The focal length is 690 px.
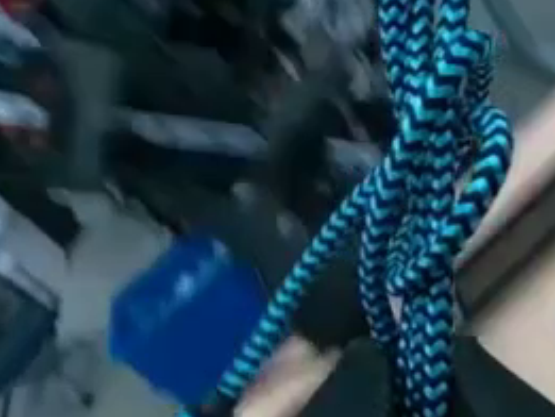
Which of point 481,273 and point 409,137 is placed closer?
point 409,137

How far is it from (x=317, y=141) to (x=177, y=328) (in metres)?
2.167

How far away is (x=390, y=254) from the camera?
9.3 centimetres

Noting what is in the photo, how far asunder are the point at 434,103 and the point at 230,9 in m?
0.246

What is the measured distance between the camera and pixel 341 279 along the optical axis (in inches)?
20.18

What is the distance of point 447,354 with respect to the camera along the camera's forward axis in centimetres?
8.7

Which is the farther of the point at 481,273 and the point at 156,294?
the point at 156,294

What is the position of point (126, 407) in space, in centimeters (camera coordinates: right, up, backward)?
(-64.2, -85.7, -296.6)

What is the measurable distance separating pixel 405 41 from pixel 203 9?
0.243 m

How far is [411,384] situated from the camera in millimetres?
86

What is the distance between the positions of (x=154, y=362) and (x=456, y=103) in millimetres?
2414

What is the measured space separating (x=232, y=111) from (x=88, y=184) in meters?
0.070

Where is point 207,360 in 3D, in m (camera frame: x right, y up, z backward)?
(-0.243, -0.540, -2.432)

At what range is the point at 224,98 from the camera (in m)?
0.307

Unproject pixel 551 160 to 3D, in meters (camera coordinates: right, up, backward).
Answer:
(0.287, 0.050, -0.695)

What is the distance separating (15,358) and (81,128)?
3.386 metres

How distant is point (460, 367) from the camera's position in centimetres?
8.7

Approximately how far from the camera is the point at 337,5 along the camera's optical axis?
2.244 metres

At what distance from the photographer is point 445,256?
87 mm

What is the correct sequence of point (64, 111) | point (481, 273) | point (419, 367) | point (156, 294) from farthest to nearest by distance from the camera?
1. point (156, 294)
2. point (481, 273)
3. point (64, 111)
4. point (419, 367)

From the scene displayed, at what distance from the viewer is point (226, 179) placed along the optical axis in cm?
31.4

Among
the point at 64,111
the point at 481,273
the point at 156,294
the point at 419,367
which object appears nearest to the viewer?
the point at 419,367
